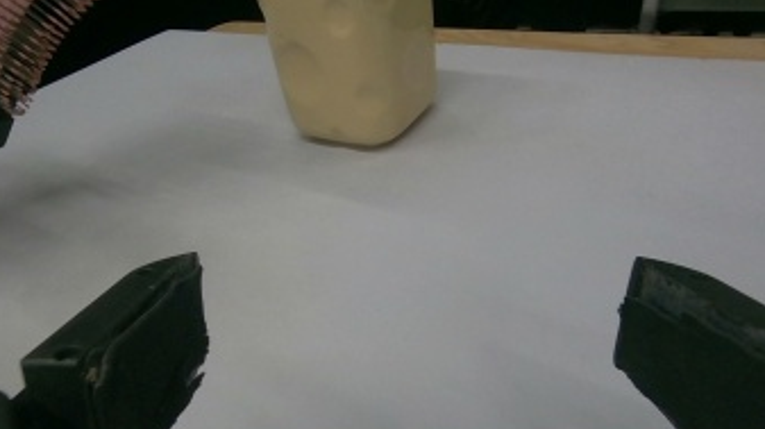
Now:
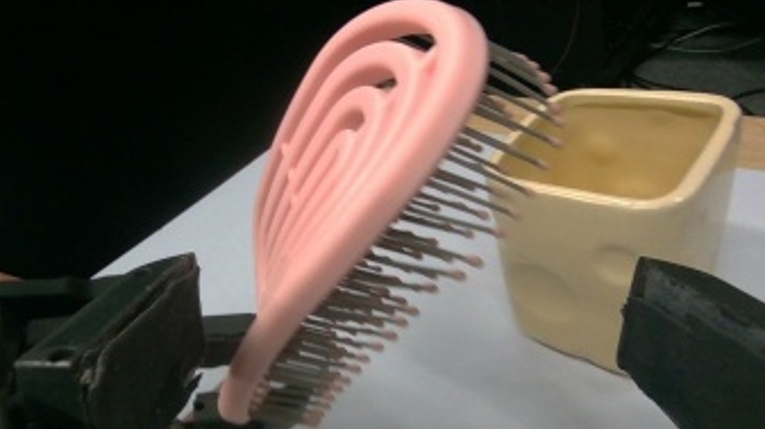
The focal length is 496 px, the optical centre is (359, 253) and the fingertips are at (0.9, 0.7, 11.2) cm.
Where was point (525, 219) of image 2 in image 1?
out of view
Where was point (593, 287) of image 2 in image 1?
[329, 48]
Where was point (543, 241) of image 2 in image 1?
[292, 12]
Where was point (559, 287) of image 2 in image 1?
[309, 59]
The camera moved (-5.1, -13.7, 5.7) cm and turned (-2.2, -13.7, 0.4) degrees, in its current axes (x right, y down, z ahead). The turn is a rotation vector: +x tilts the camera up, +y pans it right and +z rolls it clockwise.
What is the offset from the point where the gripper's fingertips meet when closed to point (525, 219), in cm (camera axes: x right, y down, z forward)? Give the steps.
Same point in image 1: out of view, so can't triangulate
Depth ≈ 20.6 cm
Right of the camera = (x - centre x) · depth / focal length = (525 - 359) · 20.6 / 496 = 6.9 cm
Down from the camera = (y - centre y) · depth / focal length = (219 - 253) · 20.6 / 496 = -1.4 cm
Offset = (right, down, depth) - fingertips = (6.9, -1.4, 20.6) - (0.9, 0.7, 11.2) = (6.0, -2.1, 9.4) cm
If I closed now, would that point be between the fingertips? no
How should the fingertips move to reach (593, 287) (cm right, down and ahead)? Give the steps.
Same point in image 1: (329, 48)
Lens distortion: small
Without the rotation = (329, 48) rotated by (2.2, 13.7, -0.4) degrees = (448, 22)
Parallax in y = 22 - 287 = -265 px
Pixels from centre = 22 - 253 = -231 px
Depth = (focal length · move down - pixels from centre · move ahead) / parallax = (496 · (-13.7) - (-231) · 5.7) / (-265) = (-6795.2 - (-1316.7)) / (-265) = -5478.5 / (-265) = 20.7 cm
Right of the camera = (x - centre x) · depth / focal length = (593 - 359) · 20.7 / 496 = 9.8 cm
Down from the camera = (y - centre y) · depth / focal length = (287 - 253) · 20.7 / 496 = 1.4 cm
Offset = (right, down, depth) - fingertips = (9.8, 1.4, 20.7) - (0.9, 0.7, 11.2) = (8.9, 0.7, 9.5) cm
If I closed now, would that point be between the fingertips? no
